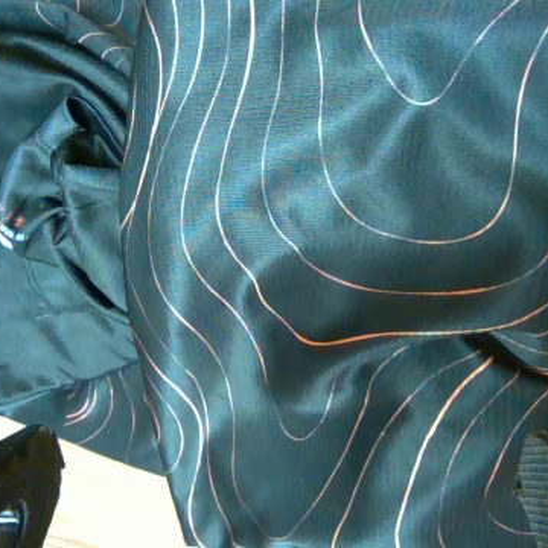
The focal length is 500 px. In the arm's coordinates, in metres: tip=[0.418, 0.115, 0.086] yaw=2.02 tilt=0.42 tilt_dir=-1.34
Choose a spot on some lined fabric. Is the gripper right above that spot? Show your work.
Lined fabric: pixel (385, 229)
Going straight down, the gripper lands at: (376, 321)
Error right in the picture: about 0.002 m
Error up in the picture: about 0.029 m
Picture right, in the arm's axes = (cos(yaw), sin(yaw)) = (cos(2.02), sin(2.02)) = (-0.434, 0.901)
Picture up, in the arm's axes = (-sin(yaw), cos(yaw)) = (-0.901, -0.434)
Move = error right * picture right + error up * picture up = 0.002 * (-0.434, 0.901) + 0.029 * (-0.901, -0.434) = (-0.027, -0.011) m
Goal = tip + move = (0.418, 0.115) + (-0.027, -0.011) = (0.391, 0.104) m
Length of the move = sqrt((-0.027)^2 + (-0.011)^2) = 0.029 m
Lined up (within 0.02 m)? 0.029 >= 0.02, so no
